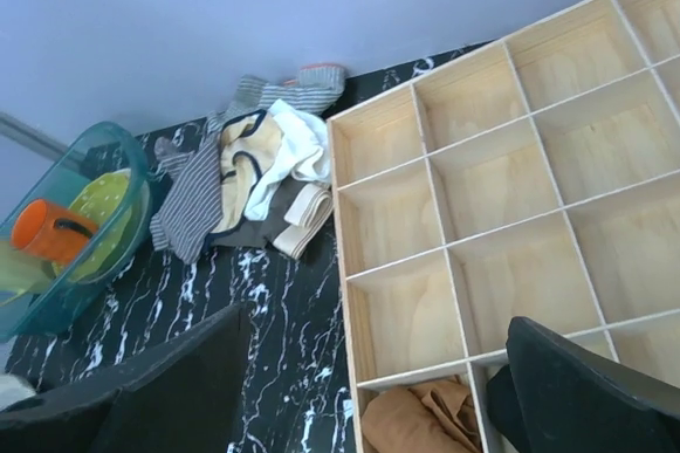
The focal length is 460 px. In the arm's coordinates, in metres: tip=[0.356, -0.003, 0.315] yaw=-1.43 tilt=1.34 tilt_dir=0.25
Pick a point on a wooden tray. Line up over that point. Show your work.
Wooden tray: pixel (375, 412)
Spot straight below the gripper: (523, 422)
Error right in the image ≈ -0.120 m
Error up in the image ≈ 0.010 m
Image right, in the arm's axes = (cos(yaw), sin(yaw)) = (cos(-1.43), sin(-1.43)) = (0.140, -0.990)
Image up, in the arm's axes = (-sin(yaw), cos(yaw)) = (0.990, 0.140)
Move = error right × image right + error up × image up = -0.120 × (0.140, -0.990) + 0.010 × (0.990, 0.140) = (-0.007, 0.120) m
Target = tip + move = (0.356, -0.003) + (-0.007, 0.120) = (0.349, 0.117) m
Length of the move = √((-0.007)² + 0.120²) = 0.120 m
Already lined up (within 0.02 m)? 0.120 ≥ 0.02, so no
